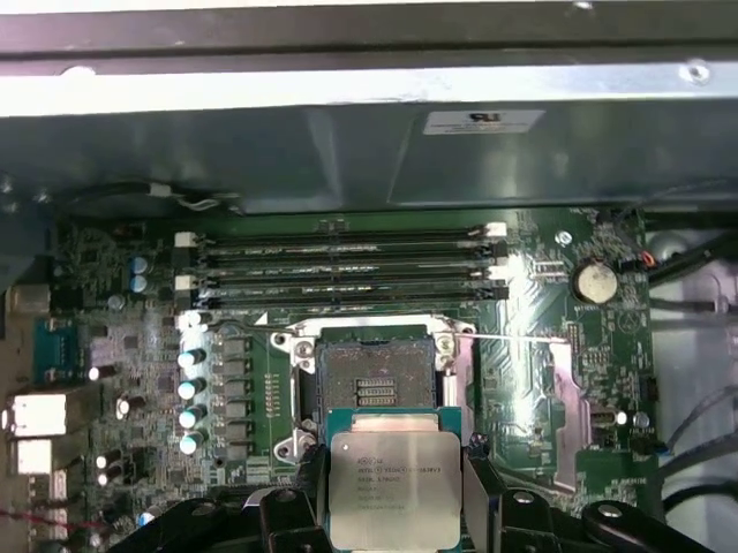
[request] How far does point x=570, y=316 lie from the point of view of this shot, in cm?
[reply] 23.4 cm
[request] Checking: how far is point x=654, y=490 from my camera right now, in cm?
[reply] 22.0 cm
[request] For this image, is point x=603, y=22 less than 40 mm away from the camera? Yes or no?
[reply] no
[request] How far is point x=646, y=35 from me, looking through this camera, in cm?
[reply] 8.4 cm
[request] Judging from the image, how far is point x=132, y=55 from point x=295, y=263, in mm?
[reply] 152 mm
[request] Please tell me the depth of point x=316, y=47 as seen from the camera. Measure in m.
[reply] 0.083 m
